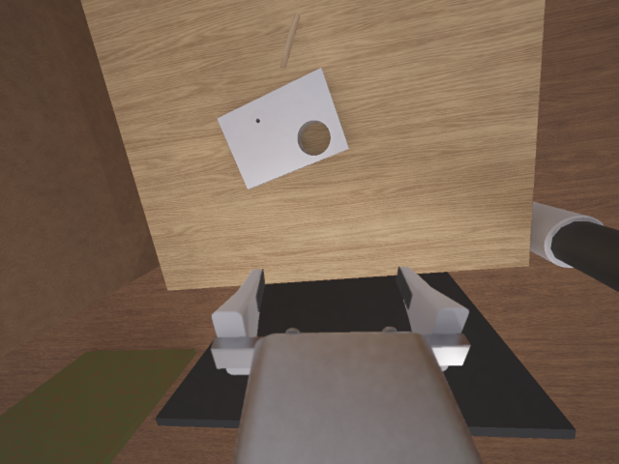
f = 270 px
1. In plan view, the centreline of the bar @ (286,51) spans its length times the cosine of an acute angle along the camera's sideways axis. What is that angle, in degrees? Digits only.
71
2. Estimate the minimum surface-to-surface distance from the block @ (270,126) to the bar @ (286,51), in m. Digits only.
0.035
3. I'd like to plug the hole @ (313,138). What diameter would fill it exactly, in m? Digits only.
0.055
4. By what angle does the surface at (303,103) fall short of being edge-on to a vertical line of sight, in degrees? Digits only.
90
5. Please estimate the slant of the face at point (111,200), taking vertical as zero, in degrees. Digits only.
0
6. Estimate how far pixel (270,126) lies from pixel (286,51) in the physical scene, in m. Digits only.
0.126
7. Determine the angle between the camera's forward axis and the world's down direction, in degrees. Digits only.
18
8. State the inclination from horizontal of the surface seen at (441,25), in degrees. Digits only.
0
